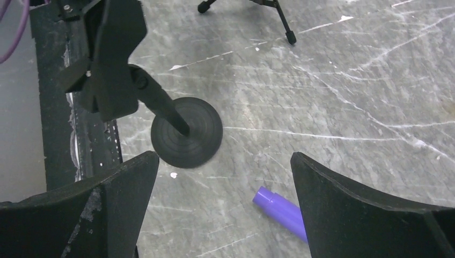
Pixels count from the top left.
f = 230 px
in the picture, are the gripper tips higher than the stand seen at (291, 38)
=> no
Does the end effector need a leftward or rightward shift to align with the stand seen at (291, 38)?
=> right
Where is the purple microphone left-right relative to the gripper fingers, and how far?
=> right by 68 mm
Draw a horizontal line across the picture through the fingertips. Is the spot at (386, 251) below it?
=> yes
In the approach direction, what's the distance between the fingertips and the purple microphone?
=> 32 mm
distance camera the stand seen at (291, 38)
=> 382 mm
